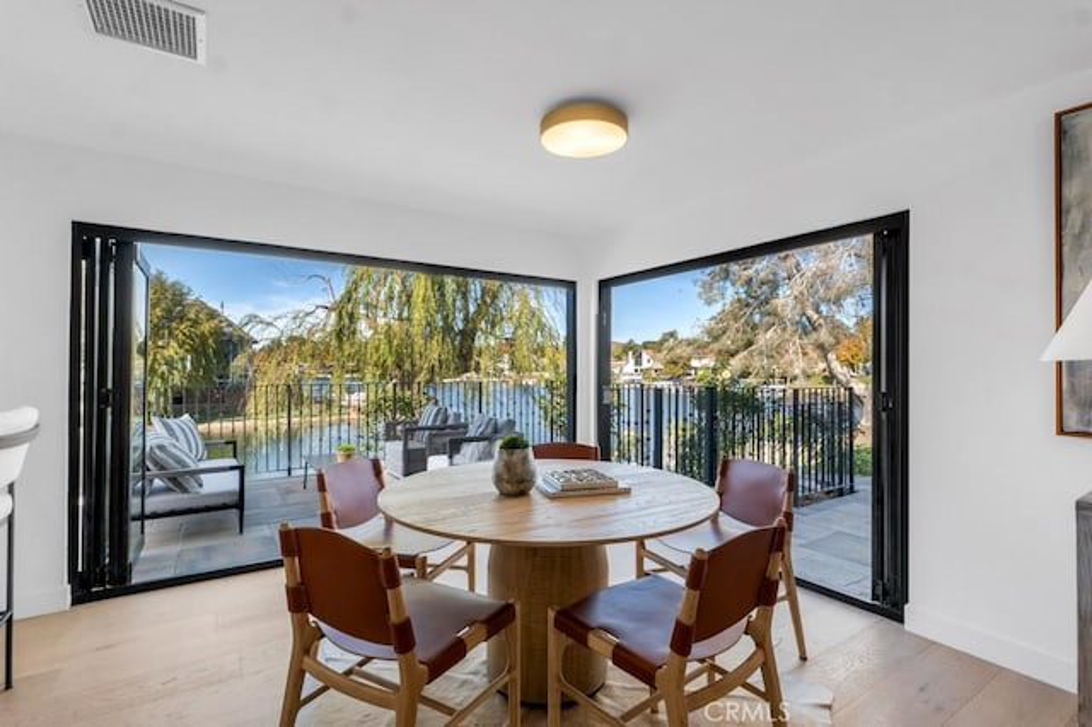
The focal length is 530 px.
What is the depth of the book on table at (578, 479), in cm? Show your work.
Edges: (539, 481), (614, 478)
Real span ≈ 29.1 cm
Span in the image = √((614 - 539)² + (481 - 478)²) = 75 px
Depth = focal length × real span / span in the image = 530 × 29.1 / 75 = 205.6 cm
